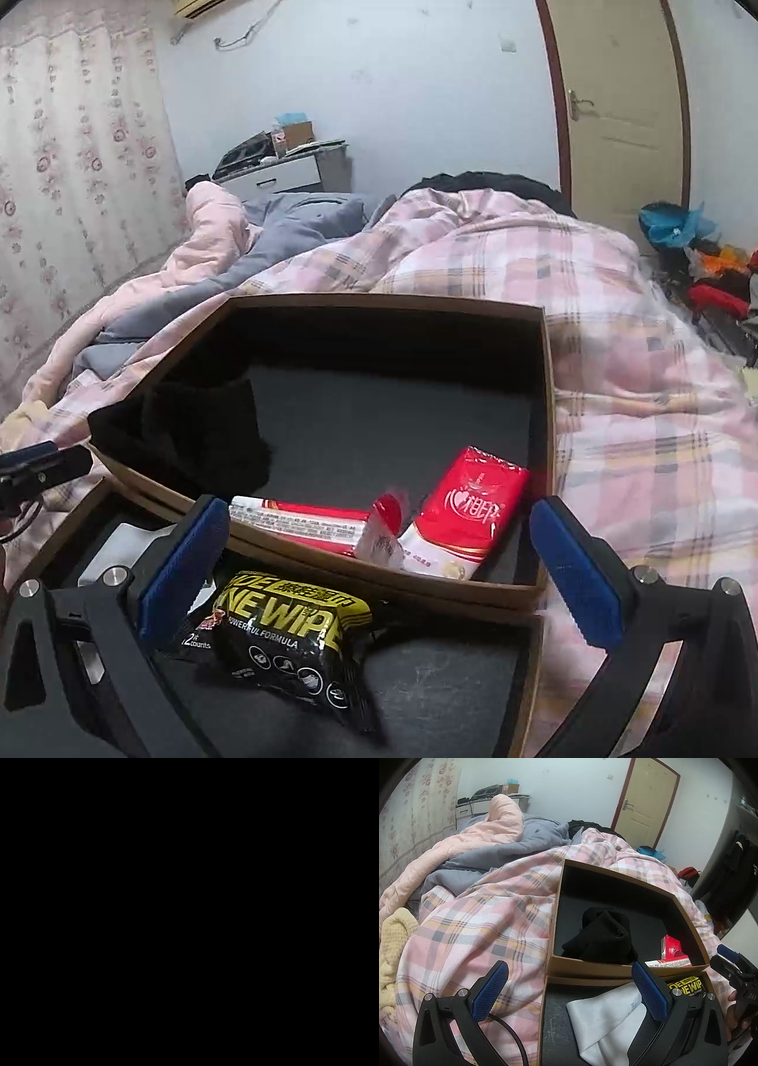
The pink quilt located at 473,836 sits 305 mm from the camera.
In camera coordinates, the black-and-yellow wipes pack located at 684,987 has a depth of 150 mm.
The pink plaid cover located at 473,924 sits 144 mm from the camera.
